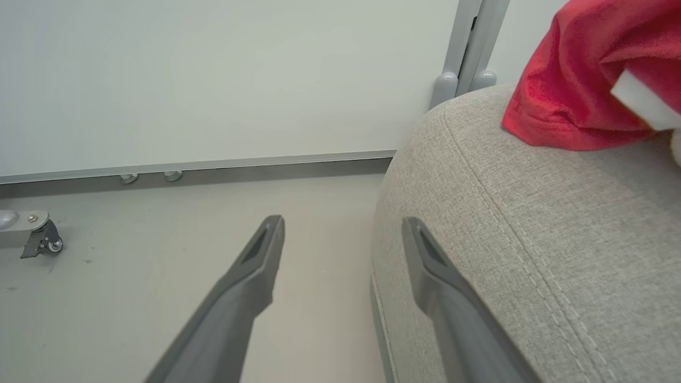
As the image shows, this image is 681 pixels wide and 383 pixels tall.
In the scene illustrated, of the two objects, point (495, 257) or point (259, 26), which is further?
point (259, 26)

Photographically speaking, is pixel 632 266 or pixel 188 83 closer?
pixel 632 266

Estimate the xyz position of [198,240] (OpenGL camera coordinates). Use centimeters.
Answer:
(-26.9, -9.4, -54.8)

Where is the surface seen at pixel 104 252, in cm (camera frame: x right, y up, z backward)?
(-44.3, -11.4, -52.7)

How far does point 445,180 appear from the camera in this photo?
214mm

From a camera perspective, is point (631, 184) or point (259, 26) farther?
point (259, 26)

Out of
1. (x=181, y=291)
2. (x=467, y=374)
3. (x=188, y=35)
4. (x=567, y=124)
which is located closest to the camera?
(x=467, y=374)

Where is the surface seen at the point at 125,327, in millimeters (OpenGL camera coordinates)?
(-332, -210, -432)

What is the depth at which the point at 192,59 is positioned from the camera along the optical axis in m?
0.45

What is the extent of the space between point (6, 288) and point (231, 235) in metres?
0.40

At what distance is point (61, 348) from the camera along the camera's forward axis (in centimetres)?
40.7

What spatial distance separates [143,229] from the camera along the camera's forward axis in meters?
0.57

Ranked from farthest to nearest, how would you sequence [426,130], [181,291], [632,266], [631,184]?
[181,291], [426,130], [631,184], [632,266]

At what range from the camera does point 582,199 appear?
15.7 centimetres

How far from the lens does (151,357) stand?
1.324ft

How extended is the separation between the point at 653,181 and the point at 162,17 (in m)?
0.55

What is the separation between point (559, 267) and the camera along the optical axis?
0.465ft

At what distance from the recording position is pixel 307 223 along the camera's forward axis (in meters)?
0.58

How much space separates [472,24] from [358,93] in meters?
0.20

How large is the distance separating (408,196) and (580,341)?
0.15 meters

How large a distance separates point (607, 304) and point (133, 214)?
720 millimetres

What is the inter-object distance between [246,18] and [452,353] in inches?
19.08

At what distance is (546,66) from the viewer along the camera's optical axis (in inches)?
7.02
